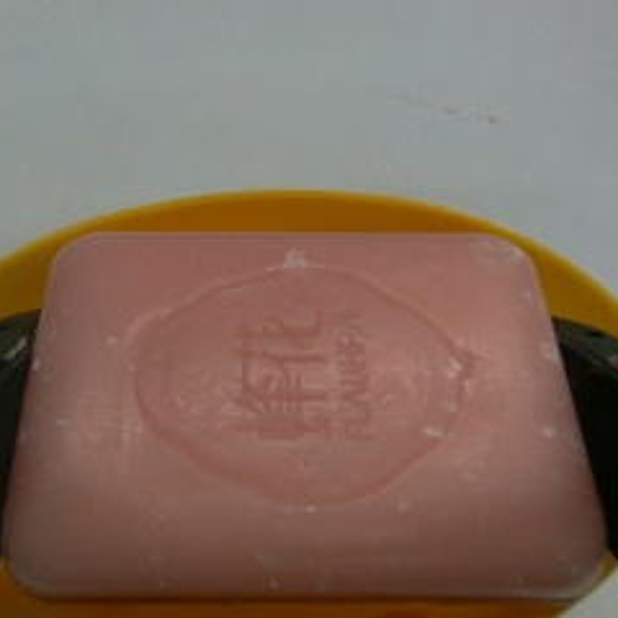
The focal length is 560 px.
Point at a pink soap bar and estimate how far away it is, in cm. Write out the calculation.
Pixel: (302, 413)
Endpoints: (22, 414), (573, 416)
Size in the image = sqrt((573 - 22)^2 + (416 - 414)^2) = 551 px
True size: about 7.5 cm
Distance = focal length * true size / size in the image = 560 * 7.5 / 551 = 7.6 cm
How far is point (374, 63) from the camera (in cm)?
18.6
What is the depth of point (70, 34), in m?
0.188
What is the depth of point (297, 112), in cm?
17.7
